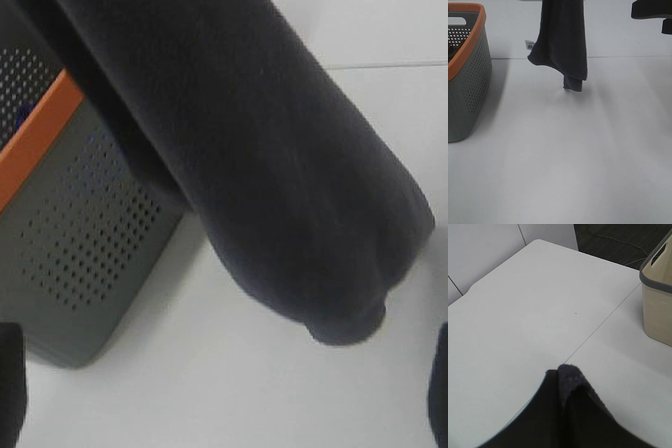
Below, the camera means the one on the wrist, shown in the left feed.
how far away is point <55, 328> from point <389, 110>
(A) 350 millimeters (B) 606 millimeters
A
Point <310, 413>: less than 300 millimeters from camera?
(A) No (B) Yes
A
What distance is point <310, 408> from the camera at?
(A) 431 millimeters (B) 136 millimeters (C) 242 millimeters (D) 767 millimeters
A
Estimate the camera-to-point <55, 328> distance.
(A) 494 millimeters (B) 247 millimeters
A
